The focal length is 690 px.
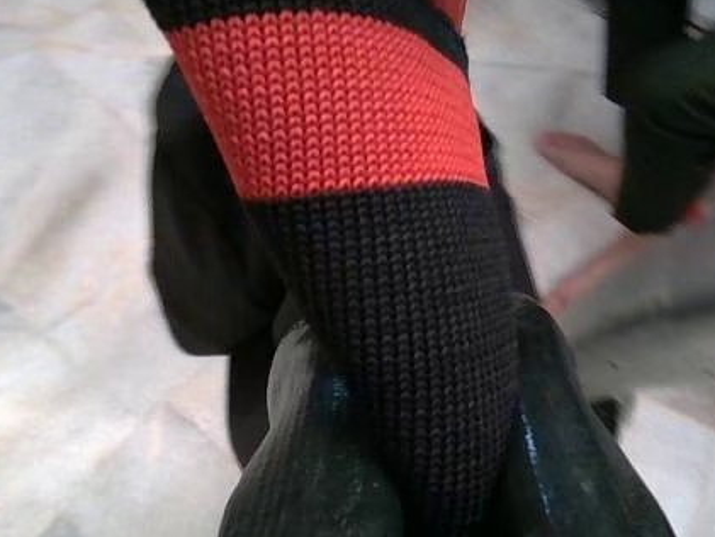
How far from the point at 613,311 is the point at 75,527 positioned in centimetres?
69.4

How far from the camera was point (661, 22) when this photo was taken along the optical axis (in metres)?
0.908

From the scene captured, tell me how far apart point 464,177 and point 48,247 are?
1060mm

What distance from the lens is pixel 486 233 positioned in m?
0.064

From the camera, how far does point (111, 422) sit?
89.2cm

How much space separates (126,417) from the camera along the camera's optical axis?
89.7 centimetres

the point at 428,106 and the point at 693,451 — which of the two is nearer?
the point at 428,106

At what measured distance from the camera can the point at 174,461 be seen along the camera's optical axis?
870mm

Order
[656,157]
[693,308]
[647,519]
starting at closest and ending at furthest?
[647,519]
[693,308]
[656,157]

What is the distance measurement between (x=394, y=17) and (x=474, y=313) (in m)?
0.027

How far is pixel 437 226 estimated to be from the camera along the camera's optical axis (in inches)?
2.36

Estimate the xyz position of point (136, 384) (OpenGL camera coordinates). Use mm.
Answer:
(-296, -157, -919)

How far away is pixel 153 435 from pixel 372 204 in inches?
35.28

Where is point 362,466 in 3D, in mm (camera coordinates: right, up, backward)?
(0, -17, -58)

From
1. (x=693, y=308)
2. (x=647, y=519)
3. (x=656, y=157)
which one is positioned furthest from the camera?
(x=656, y=157)

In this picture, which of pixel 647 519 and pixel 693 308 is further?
pixel 693 308

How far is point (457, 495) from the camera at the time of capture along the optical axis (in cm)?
5.9

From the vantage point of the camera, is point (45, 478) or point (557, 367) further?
point (45, 478)

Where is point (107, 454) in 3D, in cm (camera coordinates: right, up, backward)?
(-31.9, -23.8, -87.1)

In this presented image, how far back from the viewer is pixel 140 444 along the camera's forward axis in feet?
2.885

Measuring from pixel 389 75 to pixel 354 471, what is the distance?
3.4cm

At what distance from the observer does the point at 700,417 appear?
1.021 m
